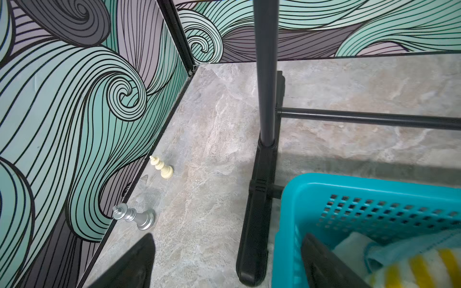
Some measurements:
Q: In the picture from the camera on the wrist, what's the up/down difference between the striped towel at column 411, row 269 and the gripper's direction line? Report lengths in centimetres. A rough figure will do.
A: Roughly 4 cm down.
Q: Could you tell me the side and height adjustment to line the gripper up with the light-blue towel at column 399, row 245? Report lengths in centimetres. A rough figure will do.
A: That's 18 cm to the right and 7 cm down.
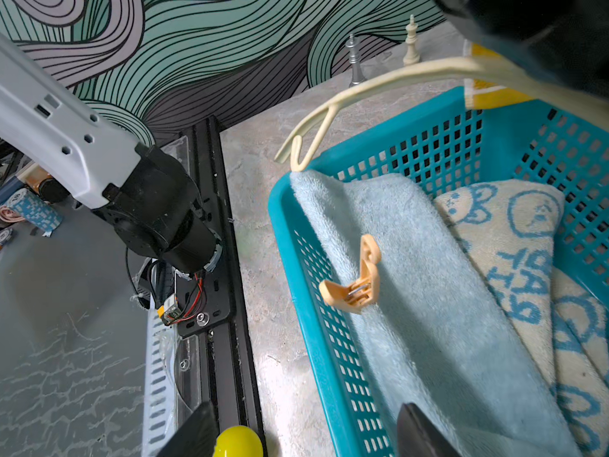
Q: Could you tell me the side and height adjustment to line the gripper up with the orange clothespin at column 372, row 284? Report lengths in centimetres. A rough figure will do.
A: That's 4 cm to the right and 0 cm up.
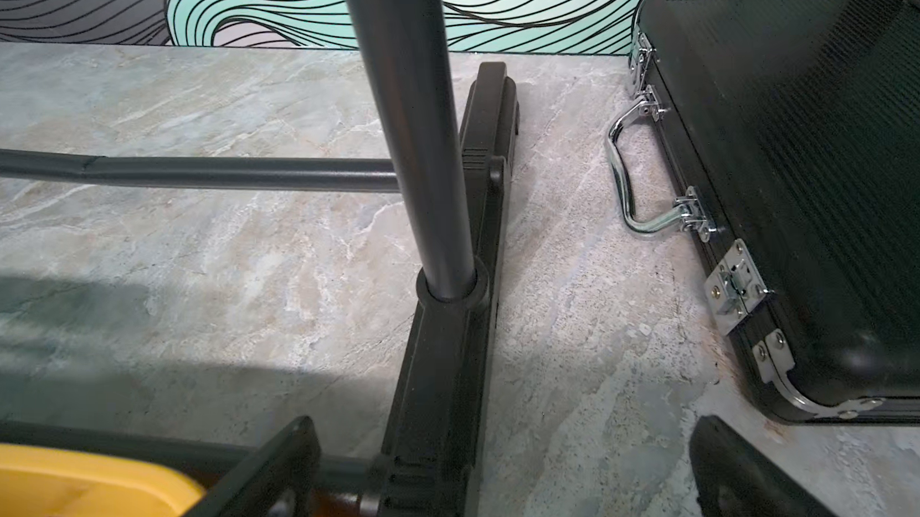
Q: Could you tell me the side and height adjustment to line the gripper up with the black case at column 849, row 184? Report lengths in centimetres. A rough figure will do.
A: That's 17 cm to the right and 2 cm up.
